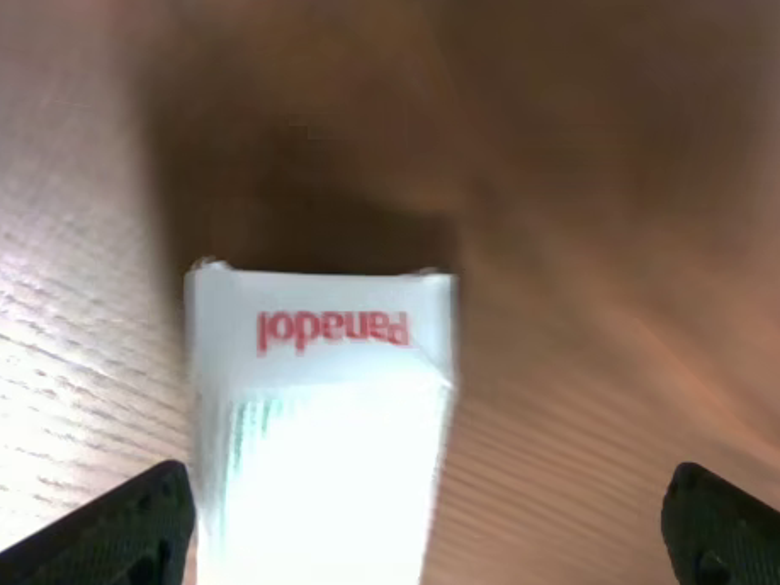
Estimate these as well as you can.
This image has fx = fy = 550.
[request] What would it take, sideways and vertically, for the arm to point at the packet @ (x=323, y=349) (centimetres)? Roughly is fine.
[reply] 2 to the left; 1 up
[request] Guess how far the packet @ (x=323, y=349) is from the lens. Measure in centimetres. Roughly is fine. Digits only.
[reply] 11
